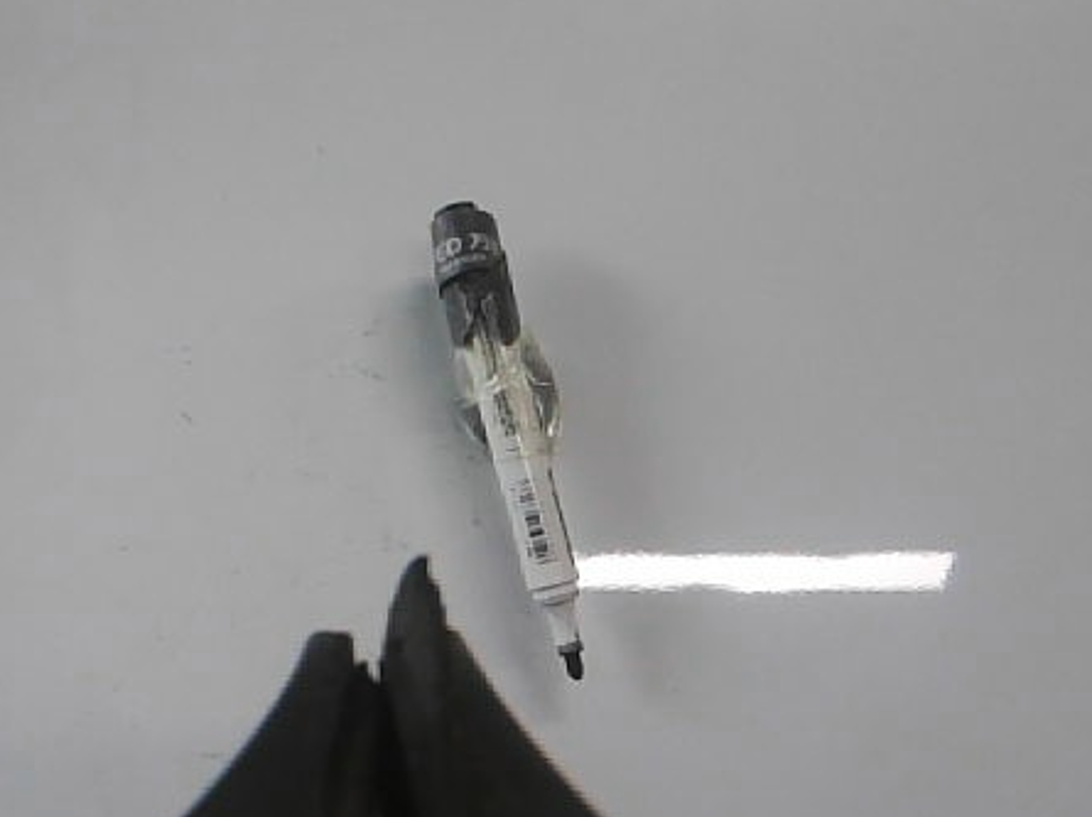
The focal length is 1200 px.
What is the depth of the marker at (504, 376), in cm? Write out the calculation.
Real size ≈ 12.8 cm
Opposite edges: (455, 204), (581, 645)
Size in pixels = √((581 - 455)² + (645 - 204)²) = 459 px
Depth = focal length · real size / size in pixels = 1200 · 12.8 / 459 = 33.5 cm
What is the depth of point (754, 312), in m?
0.359
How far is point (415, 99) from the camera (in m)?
0.376
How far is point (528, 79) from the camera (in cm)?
37.5
